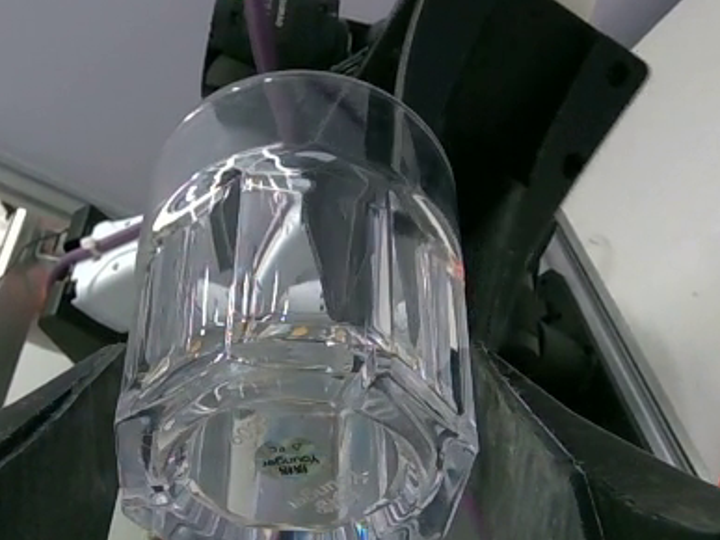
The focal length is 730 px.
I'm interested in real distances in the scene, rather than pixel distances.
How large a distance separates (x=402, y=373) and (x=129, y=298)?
1.225ft

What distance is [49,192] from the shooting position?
2.342 ft

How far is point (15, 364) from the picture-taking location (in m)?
0.923

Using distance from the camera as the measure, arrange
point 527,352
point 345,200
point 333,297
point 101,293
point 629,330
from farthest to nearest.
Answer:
1. point 629,330
2. point 527,352
3. point 101,293
4. point 345,200
5. point 333,297

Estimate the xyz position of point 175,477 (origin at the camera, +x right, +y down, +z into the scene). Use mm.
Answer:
(-33, 37, 128)

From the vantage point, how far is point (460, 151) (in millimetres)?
230

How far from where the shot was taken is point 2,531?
0.089 metres

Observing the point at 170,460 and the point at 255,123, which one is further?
the point at 255,123

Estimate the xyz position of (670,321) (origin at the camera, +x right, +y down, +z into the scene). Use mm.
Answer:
(227, 37, 544)

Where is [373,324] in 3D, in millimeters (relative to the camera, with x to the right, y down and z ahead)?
(2, 9, 124)

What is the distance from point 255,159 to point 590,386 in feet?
1.536

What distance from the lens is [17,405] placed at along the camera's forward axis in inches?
4.19

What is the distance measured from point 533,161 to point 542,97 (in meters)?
0.021

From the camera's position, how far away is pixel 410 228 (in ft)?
0.495

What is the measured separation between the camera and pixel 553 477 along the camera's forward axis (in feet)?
0.310

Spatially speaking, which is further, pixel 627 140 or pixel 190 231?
pixel 627 140

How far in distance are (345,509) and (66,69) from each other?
616 millimetres

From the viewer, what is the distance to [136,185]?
73.3 centimetres

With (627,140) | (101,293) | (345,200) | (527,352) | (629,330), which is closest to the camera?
(345,200)

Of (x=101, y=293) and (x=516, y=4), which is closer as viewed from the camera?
(x=516, y=4)

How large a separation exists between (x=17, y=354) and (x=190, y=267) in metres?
0.902

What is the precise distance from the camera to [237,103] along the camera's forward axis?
0.558ft

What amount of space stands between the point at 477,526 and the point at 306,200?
52.5cm
